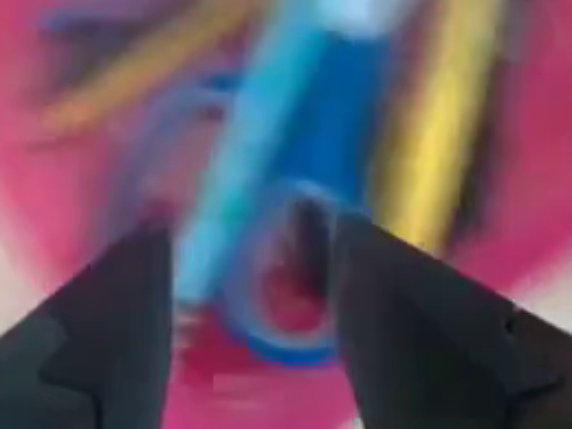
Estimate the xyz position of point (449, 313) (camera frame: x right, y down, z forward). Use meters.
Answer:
(0.017, 0.010, 0.078)

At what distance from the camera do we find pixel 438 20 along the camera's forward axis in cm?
19.0

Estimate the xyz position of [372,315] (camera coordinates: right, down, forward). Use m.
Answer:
(0.010, 0.012, 0.090)

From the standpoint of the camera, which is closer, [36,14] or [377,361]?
[377,361]

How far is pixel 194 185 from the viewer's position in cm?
18.5

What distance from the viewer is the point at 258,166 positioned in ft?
0.565

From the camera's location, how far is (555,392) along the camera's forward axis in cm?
6.4

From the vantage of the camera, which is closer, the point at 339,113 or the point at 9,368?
the point at 9,368

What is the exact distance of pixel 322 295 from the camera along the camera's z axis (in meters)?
0.181

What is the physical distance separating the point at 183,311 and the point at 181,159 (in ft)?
0.137

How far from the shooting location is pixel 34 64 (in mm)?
182

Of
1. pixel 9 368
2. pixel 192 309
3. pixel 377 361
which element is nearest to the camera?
pixel 9 368

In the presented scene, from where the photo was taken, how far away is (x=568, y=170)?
21.2 cm

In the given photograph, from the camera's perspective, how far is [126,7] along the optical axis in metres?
0.187

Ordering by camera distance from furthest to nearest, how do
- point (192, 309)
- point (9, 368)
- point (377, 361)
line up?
point (192, 309) > point (377, 361) > point (9, 368)

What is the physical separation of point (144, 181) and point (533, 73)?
0.116 meters

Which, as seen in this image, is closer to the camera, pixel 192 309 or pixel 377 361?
pixel 377 361

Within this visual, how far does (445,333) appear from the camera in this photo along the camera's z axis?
0.074m

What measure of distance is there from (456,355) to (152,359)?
0.041 meters

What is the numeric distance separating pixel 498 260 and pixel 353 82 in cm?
6.6

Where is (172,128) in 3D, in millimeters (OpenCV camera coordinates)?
(-31, -23, 188)

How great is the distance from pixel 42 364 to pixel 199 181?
125 mm

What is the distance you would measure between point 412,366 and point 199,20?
13.6 centimetres
